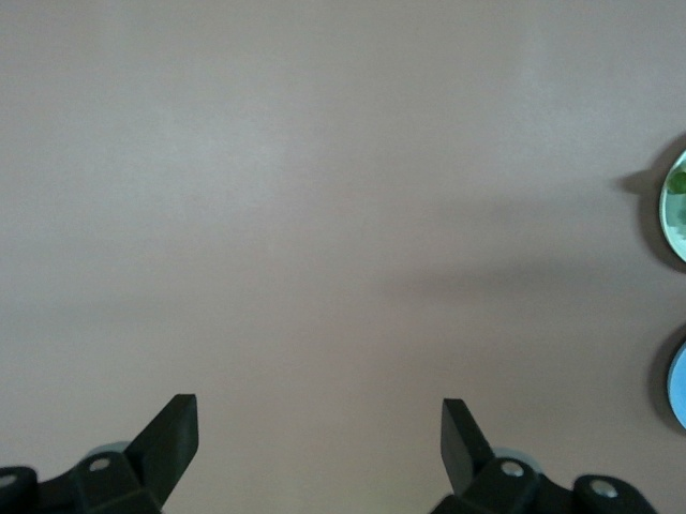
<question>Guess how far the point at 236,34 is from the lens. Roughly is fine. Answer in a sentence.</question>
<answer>It's about 517 mm away.</answer>
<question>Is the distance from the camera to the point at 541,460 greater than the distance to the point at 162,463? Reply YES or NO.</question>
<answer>YES</answer>
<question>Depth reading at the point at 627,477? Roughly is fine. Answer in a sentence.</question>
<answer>The depth is 593 mm.</answer>
